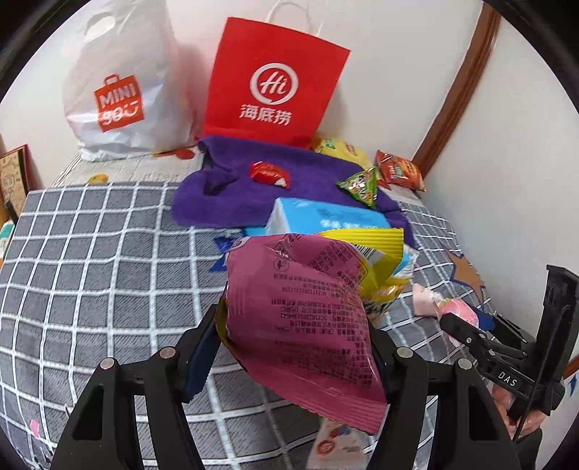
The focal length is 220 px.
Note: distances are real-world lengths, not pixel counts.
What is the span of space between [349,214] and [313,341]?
19.8 centimetres

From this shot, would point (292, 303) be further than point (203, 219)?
No

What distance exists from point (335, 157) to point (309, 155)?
0.216 ft

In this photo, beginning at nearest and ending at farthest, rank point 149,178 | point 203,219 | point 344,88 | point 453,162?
1. point 203,219
2. point 149,178
3. point 344,88
4. point 453,162

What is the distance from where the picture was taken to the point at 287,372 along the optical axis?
8.0 centimetres

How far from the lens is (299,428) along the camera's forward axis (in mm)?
136

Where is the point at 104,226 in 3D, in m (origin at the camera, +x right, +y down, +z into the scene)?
(-0.218, -0.030, 0.201)

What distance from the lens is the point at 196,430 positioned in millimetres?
113

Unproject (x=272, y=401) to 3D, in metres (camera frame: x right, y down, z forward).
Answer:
(-0.010, 0.118, 0.146)

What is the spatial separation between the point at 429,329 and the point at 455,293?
143 mm

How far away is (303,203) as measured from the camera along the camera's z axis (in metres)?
0.238

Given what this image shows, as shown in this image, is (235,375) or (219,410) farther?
(235,375)

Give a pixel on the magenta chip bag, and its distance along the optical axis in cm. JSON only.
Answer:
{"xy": [307, 317], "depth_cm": 7.9}

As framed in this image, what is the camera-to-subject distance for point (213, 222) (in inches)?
9.66

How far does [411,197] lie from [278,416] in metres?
0.624

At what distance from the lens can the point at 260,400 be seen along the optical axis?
0.144 meters

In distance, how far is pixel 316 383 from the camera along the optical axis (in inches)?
2.98

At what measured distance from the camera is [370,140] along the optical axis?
1.870ft
